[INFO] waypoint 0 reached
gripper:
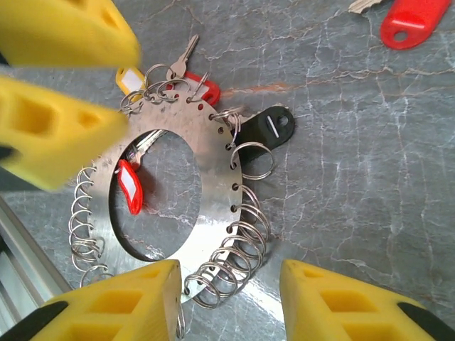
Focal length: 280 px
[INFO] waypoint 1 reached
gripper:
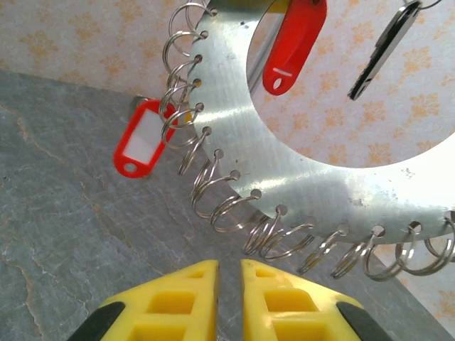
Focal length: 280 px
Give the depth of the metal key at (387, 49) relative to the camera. Its depth is about 12.2cm.
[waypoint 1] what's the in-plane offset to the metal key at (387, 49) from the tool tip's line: That's 6.9cm to the right and 6.7cm up.
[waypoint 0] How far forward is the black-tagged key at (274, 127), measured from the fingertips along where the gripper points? Looks like 7.8cm.
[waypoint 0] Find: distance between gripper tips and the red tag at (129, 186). Something like 12.6cm.
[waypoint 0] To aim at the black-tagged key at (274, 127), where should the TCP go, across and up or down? 2.3cm to the right and 2.6cm up in the gripper's frame.
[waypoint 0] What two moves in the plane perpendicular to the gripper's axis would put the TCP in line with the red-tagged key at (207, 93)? Correction is 1.5cm to the left and 3.7cm up.
